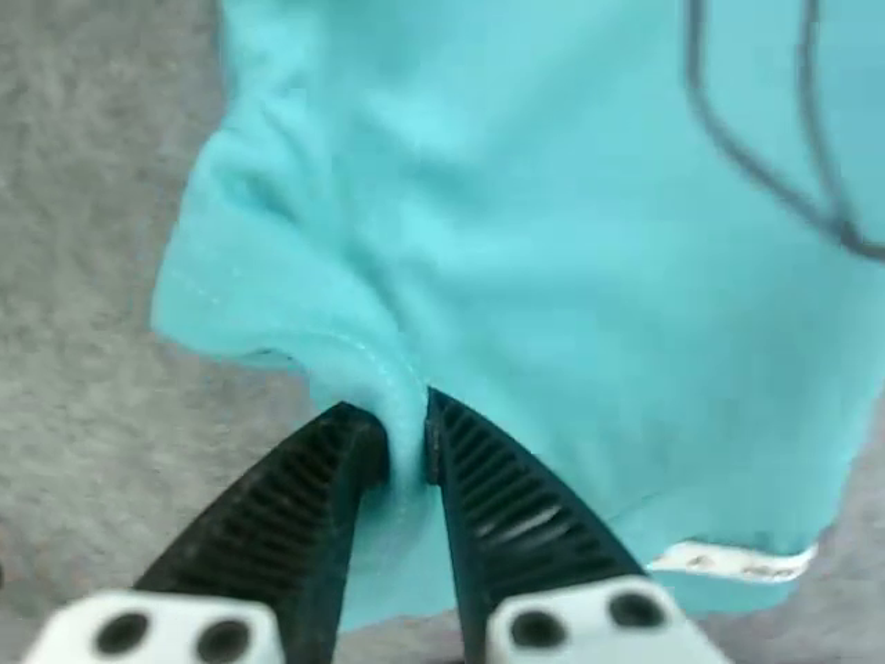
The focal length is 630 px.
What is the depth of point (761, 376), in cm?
14.5
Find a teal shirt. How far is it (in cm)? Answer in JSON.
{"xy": [484, 201], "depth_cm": 13.3}
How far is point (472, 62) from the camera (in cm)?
12.1
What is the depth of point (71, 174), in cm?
14.8
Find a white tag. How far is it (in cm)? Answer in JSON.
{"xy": [733, 563], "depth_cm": 16.4}
